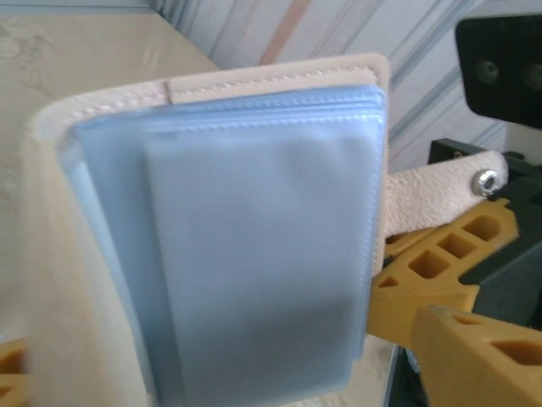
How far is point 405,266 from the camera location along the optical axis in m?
0.11

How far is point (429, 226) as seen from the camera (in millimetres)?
119

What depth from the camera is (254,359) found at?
3.52 inches

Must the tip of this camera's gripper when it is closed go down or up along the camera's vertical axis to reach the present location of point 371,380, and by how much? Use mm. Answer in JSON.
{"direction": "down", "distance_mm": 185}

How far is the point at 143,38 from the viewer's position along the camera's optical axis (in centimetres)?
59.5

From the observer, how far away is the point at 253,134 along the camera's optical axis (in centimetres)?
6.3

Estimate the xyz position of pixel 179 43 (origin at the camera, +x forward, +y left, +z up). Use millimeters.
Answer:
(653, 174, 313)

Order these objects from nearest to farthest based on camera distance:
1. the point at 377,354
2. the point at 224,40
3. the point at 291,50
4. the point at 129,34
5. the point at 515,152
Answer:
the point at 515,152 → the point at 377,354 → the point at 129,34 → the point at 291,50 → the point at 224,40

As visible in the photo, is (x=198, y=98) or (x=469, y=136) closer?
(x=198, y=98)

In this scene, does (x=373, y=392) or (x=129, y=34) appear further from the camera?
(x=129, y=34)

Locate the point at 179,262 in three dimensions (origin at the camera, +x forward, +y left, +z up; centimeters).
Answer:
(7.1, 1.9, -1.3)

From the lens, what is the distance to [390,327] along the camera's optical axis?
11.2 centimetres

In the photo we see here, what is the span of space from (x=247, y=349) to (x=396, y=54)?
627 millimetres

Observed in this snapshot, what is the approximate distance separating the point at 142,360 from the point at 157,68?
577 mm

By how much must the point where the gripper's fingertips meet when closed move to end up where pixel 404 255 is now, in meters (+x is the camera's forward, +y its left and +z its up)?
(0.023, -0.048, 0.015)

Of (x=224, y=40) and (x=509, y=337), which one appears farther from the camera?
(x=224, y=40)

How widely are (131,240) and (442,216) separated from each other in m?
0.10

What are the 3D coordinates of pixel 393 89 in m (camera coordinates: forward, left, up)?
(0.612, -0.234, 0.208)

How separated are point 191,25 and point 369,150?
2.593ft

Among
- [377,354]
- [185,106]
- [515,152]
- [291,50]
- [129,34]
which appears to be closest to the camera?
[185,106]

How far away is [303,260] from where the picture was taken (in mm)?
80

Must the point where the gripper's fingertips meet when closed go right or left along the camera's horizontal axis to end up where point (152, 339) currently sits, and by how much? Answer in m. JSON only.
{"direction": "left", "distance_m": 0.029}

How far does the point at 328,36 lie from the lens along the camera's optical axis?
24.51 inches

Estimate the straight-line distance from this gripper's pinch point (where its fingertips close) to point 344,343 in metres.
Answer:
0.02

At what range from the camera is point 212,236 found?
0.07 m

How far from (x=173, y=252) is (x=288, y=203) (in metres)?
0.03

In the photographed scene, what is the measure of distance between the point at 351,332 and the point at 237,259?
0.05m
